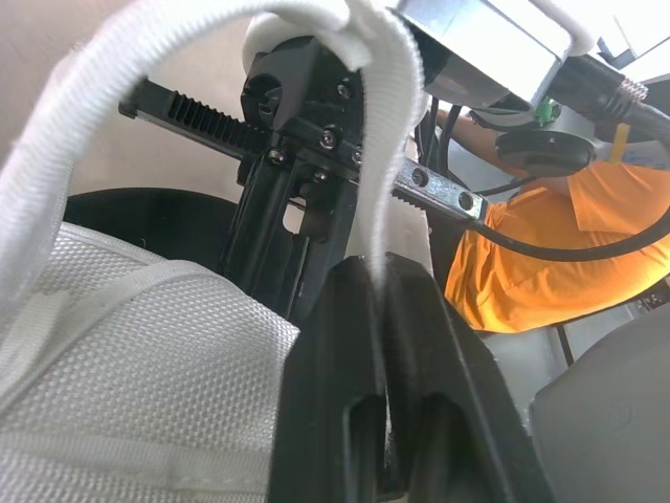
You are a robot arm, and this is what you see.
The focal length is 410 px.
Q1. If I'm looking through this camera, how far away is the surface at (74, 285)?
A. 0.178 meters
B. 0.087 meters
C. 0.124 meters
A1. B.

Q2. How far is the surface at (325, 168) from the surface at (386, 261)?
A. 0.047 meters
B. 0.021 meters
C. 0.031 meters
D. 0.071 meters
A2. A.

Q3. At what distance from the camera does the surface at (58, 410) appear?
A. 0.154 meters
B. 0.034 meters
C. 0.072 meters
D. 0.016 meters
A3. C.

